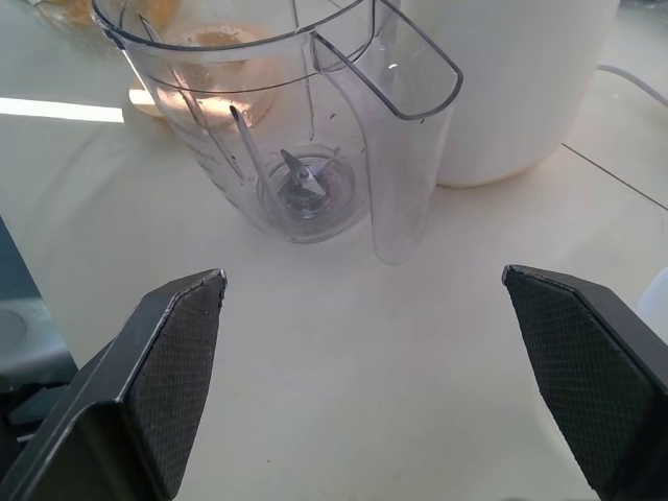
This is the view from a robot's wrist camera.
**Question:** In this photo, does the surface at (296,374) lie less than 50 centimeters from the point the shot was taken from?
**Answer:** yes

**Question:** What's the z-distance of the surface at (88,171) from the camera? In cm, please. Digits only.
**Answer:** 36.2

**Question:** Is the surface at (271,463) at a shallower depth than the surface at (576,151)?
**Answer:** yes

**Question:** What's the camera's distance to the surface at (112,217)? In cm, please. Digits only.
**Answer:** 33.6

**Question:** please estimate depth for the surface at (582,404)
In cm, please. Digits only.
**Answer:** 7.1

**Question:** What's the distance between the surface at (112,217) and the surface at (88,171)? In cm, please. Digits only.
**Answer:** 6.1

**Question:** distance camera the surface at (184,440)
In cm, please. Digits only.
**Answer:** 7.2

